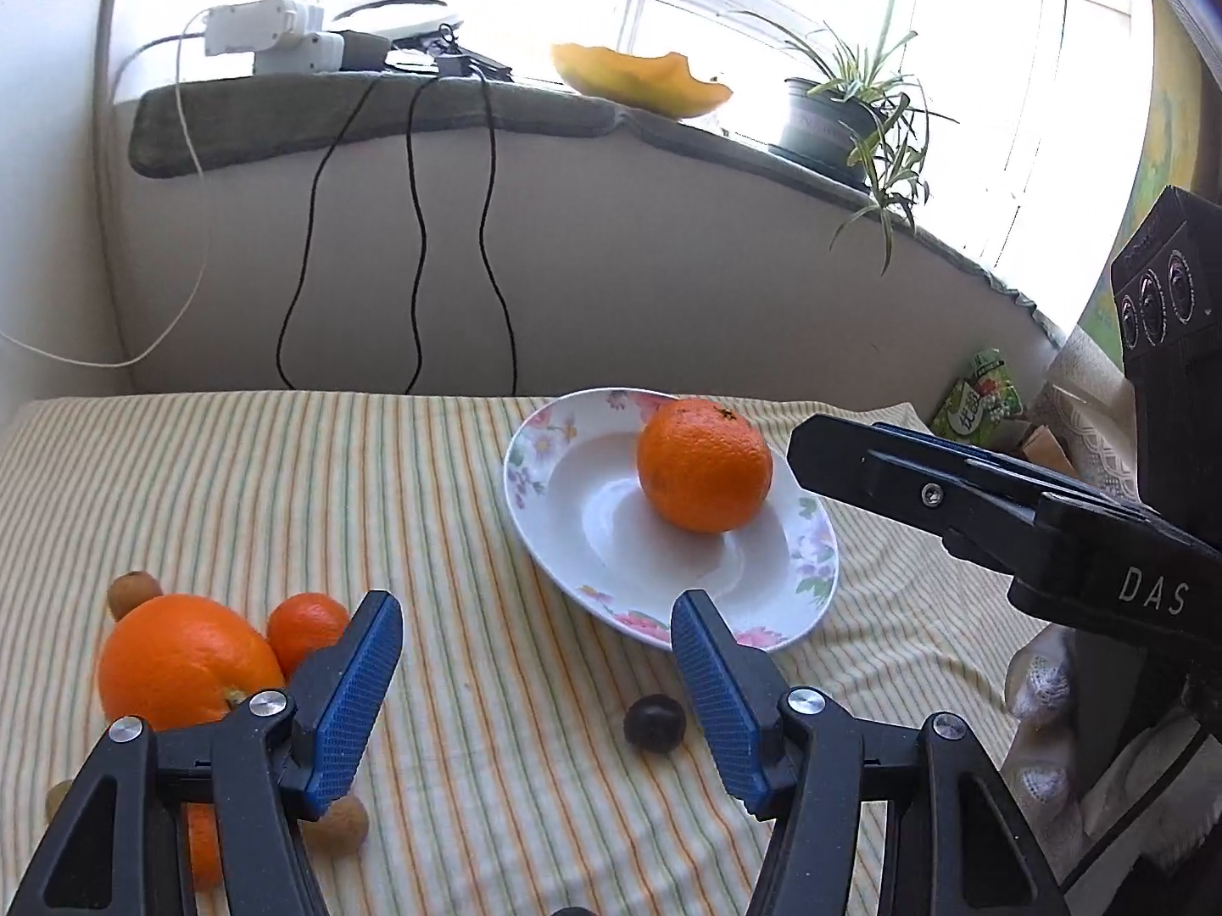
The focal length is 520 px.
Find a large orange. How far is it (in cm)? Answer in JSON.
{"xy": [705, 464], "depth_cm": 23.2}
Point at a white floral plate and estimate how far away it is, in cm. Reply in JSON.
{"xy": [582, 514], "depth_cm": 25.8}
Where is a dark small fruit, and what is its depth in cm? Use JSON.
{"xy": [653, 724], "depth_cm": 17.2}
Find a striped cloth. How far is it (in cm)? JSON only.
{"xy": [502, 785], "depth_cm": 15.9}
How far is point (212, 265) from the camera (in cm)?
35.9
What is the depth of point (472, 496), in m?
0.264
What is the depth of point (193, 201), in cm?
32.2
